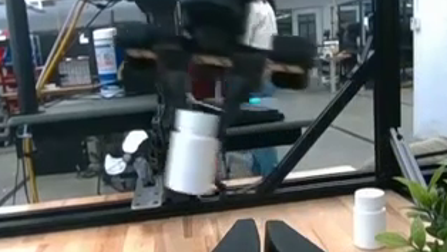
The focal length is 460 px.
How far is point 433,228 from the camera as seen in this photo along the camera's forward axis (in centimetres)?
38.2

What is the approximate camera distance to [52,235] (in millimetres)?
739

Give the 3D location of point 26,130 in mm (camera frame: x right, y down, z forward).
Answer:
(-479, 11, 1113)

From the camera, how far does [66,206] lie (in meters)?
0.829

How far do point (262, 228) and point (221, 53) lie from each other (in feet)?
1.184

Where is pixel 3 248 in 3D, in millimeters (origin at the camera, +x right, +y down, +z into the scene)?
(-345, 192, 704)

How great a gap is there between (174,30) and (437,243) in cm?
28.6

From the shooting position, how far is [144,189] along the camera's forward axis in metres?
0.845

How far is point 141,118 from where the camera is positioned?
3.663 feet

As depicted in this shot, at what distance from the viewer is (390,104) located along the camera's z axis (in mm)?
813

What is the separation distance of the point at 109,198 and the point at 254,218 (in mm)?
284

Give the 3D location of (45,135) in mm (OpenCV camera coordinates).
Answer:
(-432, 25, 1118)

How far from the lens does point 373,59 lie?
0.795 meters

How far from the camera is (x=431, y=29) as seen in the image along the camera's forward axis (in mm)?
3492

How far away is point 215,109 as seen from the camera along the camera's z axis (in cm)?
40.4
